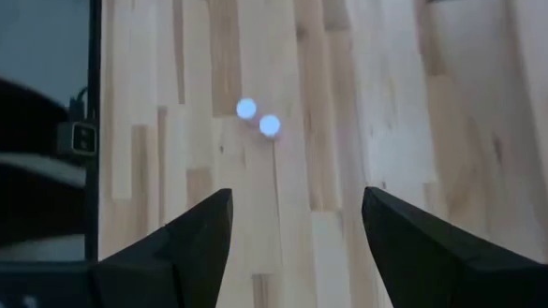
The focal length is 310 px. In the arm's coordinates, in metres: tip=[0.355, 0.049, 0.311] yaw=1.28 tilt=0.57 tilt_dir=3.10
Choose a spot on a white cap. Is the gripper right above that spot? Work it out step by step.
White cap: at (246, 106)
Spot straight below the gripper: (313, 206)
Gap right in the picture: about -0.080 m
Gap up in the picture: about 0.125 m
Picture right, in the arm's axes = (cos(yaw), sin(yaw)) = (cos(1.28), sin(1.28)) = (0.287, 0.958)
Picture up, in the arm's axes = (-sin(yaw), cos(yaw)) = (-0.958, 0.287)
Move = gap right * picture right + gap up * picture up = -0.080 * (0.287, 0.958) + 0.125 * (-0.958, 0.287) = (-0.143, -0.041) m
Target = tip + move = (0.355, 0.049) + (-0.143, -0.041) = (0.212, 0.008) m
Distance to move = sqrt((-0.143)^2 + (-0.041)^2) = 0.149 m
Lined up (within 0.02 m)? 0.149 >= 0.02, so no
